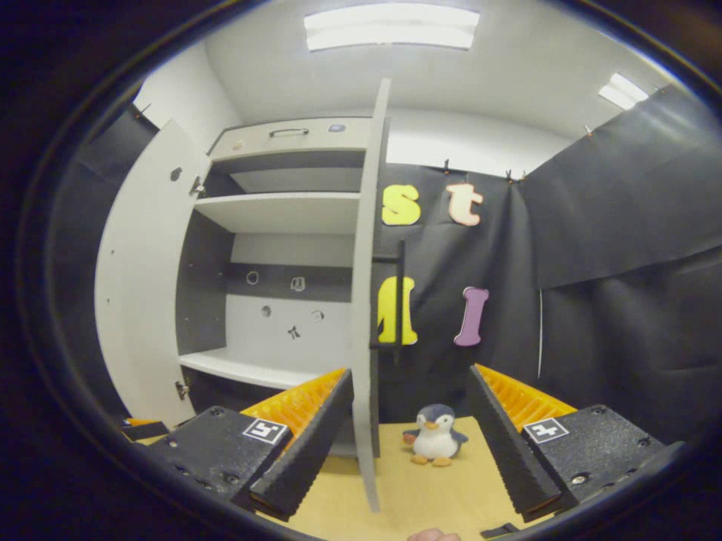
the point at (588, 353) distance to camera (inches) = 20.4
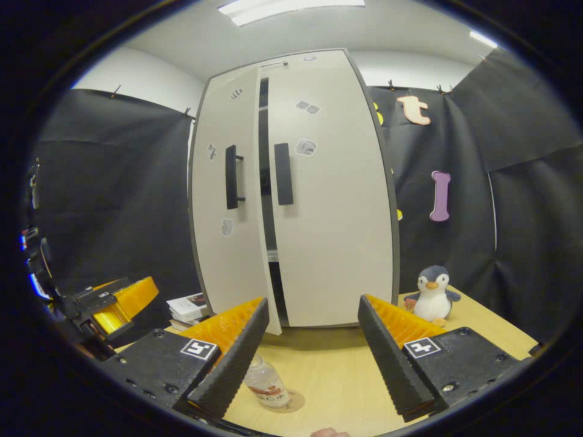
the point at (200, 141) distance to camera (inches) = 18.9
